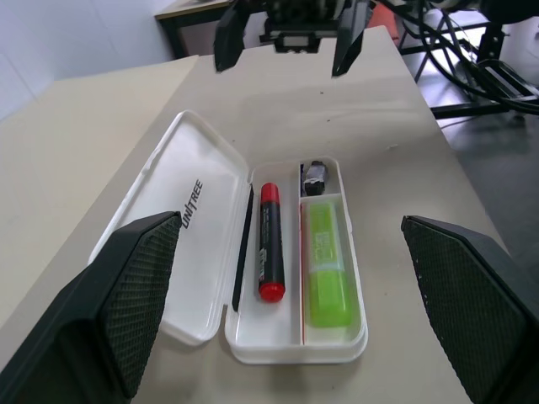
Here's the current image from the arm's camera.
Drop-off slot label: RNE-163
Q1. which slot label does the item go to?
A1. RNE-163

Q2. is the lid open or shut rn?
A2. open

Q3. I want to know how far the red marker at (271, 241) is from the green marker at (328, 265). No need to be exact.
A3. Roughly 5 centimetres.

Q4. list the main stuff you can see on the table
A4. white case, black marker with red ends, bright green item, small dark item

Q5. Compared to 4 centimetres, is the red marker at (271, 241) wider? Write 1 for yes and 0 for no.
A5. 0

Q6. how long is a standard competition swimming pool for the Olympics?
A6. An Olympic pool is 50 metres long.

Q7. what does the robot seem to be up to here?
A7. packing or unpacking a stationery case

